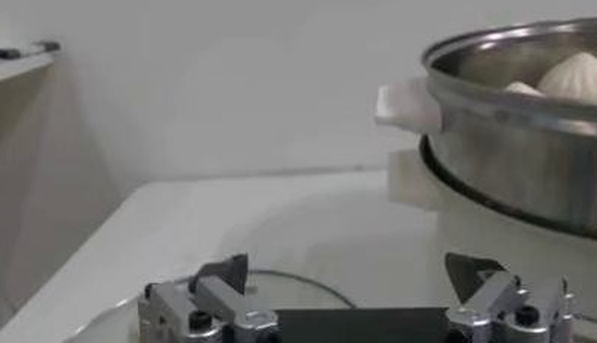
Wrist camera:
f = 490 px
Question: Could you check if the point at 216,258 is closer to the camera than 100 cm? (Y/N)
Answer: Y

Question: In this picture, how far from the camera is the point at 450,41 in cm? Reply in plain English.
Answer: Maybe 40.6 cm.

Question: Which of these two is further from the camera: the point at 351,211, the point at 36,119? Reply in plain English.
Answer: The point at 36,119 is deeper.

Question: Let me know the depth of the point at 233,183. (in cm) Reply in plain English.
Answer: Maybe 72.8 cm.

Question: What is the distance between the camera and the point at 75,140 in cm? Reply in plain English.
Answer: Looks like 75.8 cm.

Question: The point at 81,21 — depth in cm? Reply in plain English.
Answer: Depth: 68.7 cm.

Question: The point at 36,119 from the point at 351,211, distance in cm? Reply in plain English.
Answer: Best guess: 49.7 cm.

